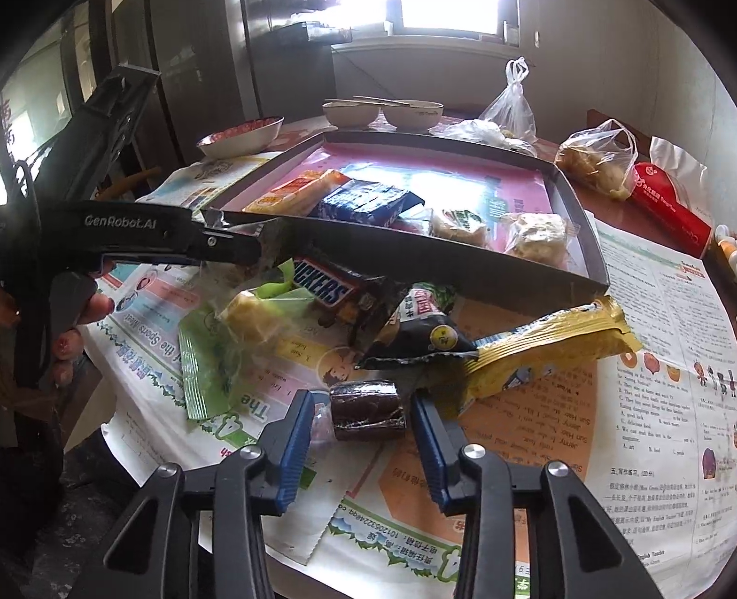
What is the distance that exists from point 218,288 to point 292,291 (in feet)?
0.260

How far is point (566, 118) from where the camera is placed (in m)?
0.847

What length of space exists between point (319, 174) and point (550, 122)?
125.8 centimetres

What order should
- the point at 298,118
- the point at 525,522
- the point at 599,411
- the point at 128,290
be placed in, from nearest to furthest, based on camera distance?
the point at 525,522 → the point at 599,411 → the point at 128,290 → the point at 298,118

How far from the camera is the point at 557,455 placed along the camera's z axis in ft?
0.332

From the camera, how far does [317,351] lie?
0.153 m

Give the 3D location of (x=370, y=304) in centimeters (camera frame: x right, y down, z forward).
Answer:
(0.1, 0.3, 14.9)

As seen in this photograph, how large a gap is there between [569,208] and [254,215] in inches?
10.55

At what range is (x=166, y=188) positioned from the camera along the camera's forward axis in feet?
1.300

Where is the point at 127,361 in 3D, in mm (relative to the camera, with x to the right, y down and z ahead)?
(-168, 39, 146)

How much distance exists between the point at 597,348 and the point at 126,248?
0.710ft

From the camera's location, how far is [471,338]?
153 millimetres

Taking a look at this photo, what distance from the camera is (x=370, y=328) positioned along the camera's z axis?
0.483ft

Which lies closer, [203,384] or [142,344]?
[203,384]

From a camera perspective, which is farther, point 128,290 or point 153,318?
point 128,290

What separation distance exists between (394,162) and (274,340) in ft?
0.835

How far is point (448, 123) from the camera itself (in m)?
0.565

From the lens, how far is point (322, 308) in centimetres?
15.7

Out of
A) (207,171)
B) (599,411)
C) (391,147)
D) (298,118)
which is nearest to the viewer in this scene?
(599,411)

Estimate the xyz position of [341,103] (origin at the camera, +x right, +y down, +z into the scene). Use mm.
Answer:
(-52, -403, 489)

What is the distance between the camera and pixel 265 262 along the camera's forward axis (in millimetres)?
181

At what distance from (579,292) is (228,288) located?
0.229 m

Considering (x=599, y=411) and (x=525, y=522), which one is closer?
(x=525, y=522)
